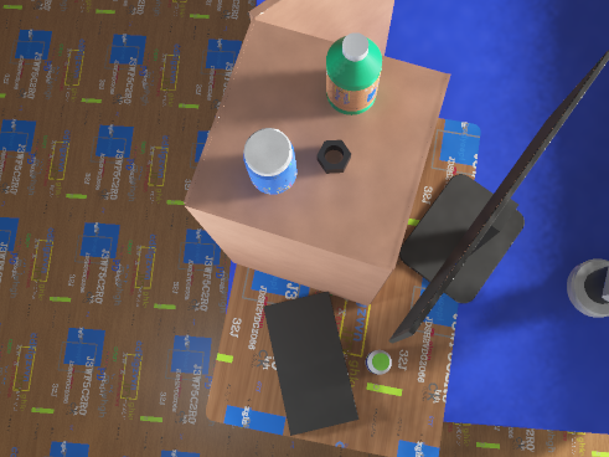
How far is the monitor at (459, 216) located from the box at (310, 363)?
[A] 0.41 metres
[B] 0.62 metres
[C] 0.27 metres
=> [A]
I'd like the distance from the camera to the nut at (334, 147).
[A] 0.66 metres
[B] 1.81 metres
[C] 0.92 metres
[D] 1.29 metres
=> [C]
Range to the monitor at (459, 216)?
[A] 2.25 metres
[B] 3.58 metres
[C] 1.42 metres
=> [C]
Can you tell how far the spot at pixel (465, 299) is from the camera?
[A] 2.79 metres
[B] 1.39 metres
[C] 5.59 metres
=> [B]
